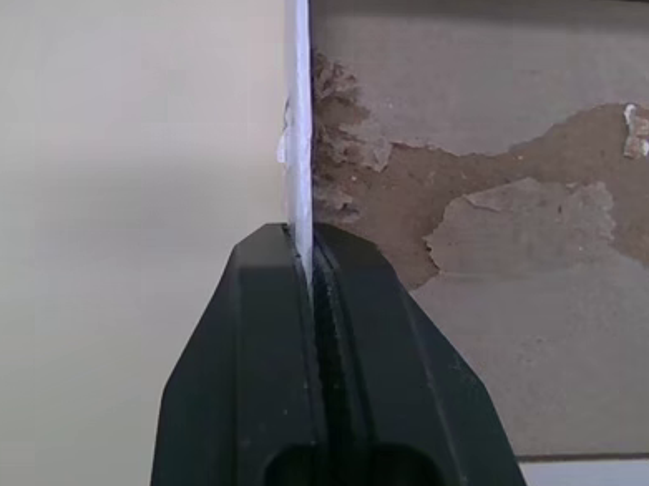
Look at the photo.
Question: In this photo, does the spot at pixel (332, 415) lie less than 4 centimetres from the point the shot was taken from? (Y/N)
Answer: N.

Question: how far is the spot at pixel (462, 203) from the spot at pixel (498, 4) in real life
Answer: 3.9 centimetres.

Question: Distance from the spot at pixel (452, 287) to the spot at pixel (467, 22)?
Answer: 4.9 centimetres.

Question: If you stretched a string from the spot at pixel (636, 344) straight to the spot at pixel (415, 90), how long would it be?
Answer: 6.1 centimetres.

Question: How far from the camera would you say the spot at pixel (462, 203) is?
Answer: 12.1 centimetres.

